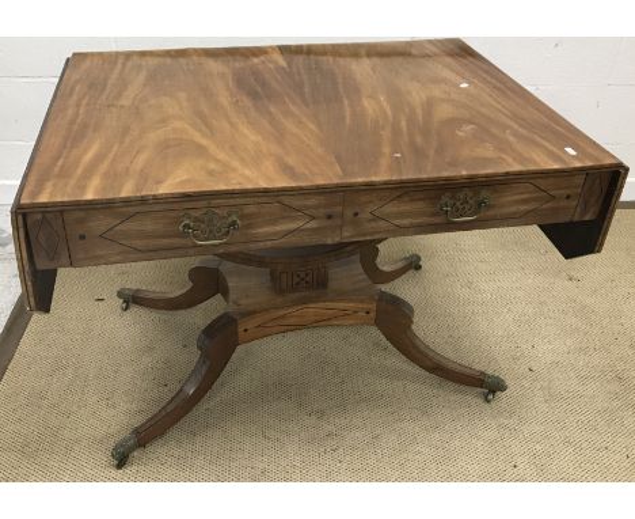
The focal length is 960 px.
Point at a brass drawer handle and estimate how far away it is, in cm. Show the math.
Location: (209, 227)
Edge pixels: (179, 228), (239, 224)
Size in the image = √((239 − 179)² + (228 − 224)²) = 60 px
Physical size ≈ 9.3 cm
Distance from the camera = focal length × physical size / size in the image = 960 × 9.3 / 60 = 148.8 cm
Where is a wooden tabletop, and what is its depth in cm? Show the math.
Location: (291, 121)
Edge pixels: (42, 129), (604, 150)
Size in the image = √((604 − 42)² + (150 − 129)²) = 562 px
Physical size ≈ 96.4 cm
Distance from the camera = focal length × physical size / size in the image = 960 × 96.4 / 562 = 164.7 cm
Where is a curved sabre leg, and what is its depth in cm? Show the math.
Location: (190, 389)
Edge pixels: (120, 468), (236, 325)
Size in the image = √((236 − 120)² + (468 − 325)²) = 184 px
Physical size ≈ 35.2 cm
Distance from the camera = focal length × physical size / size in the image = 960 × 35.2 / 184 = 183.7 cm
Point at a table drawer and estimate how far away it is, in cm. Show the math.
Location: (200, 226)
Edge pixels: (69, 237), (341, 215)
Size in the image = √((341 − 69)² + (237 − 215)²) = 273 px
Physical size ≈ 42.4 cm
Distance from the camera = focal length × physical size / size in the image = 960 × 42.4 / 273 = 149.1 cm
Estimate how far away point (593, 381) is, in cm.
205.3
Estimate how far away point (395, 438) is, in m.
1.892
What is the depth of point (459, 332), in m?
2.181
